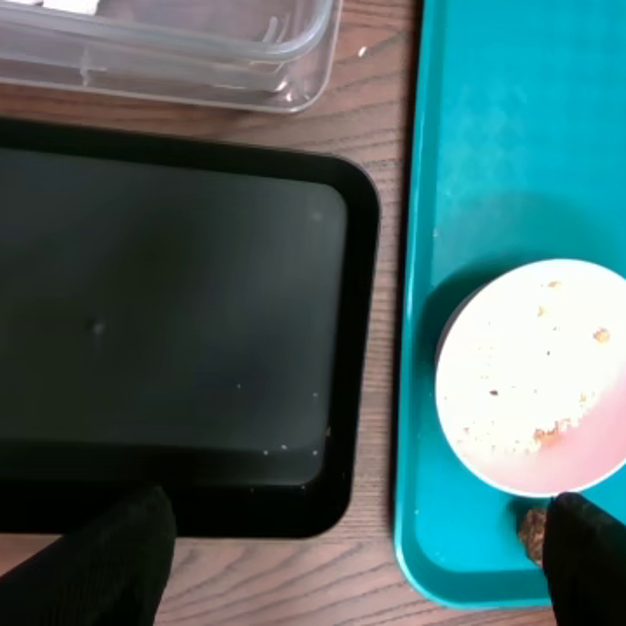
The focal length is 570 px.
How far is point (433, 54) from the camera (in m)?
0.28
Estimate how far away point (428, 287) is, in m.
0.31
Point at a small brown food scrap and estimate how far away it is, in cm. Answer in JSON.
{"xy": [531, 524], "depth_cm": 32.2}
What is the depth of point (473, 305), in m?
0.28
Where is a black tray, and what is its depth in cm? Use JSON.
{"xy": [91, 287], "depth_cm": 28.2}
